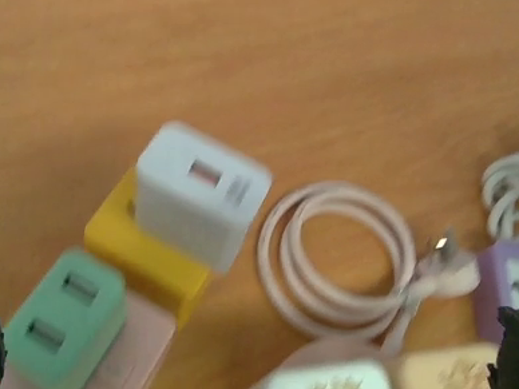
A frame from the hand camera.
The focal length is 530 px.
the white adapter at (x=201, y=190) real width: 5.0 cm
the white adapter at (x=201, y=190)-the green adapter at (x=64, y=318) closer to camera: the green adapter
camera depth of the yellow block: 23.5 cm
